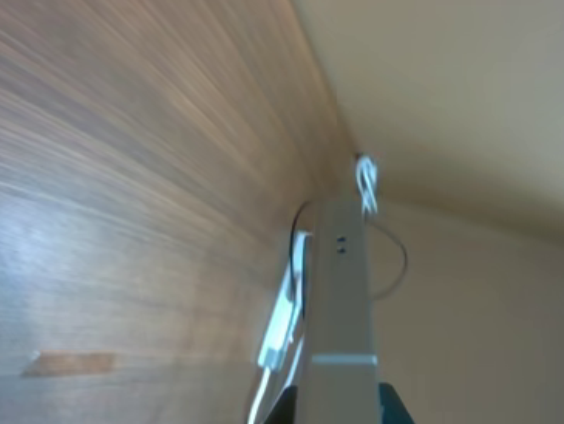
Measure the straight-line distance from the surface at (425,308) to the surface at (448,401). 7.7 in
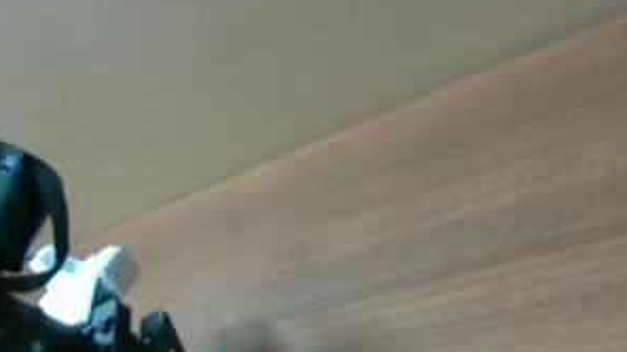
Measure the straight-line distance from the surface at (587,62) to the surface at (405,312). 9.3 in
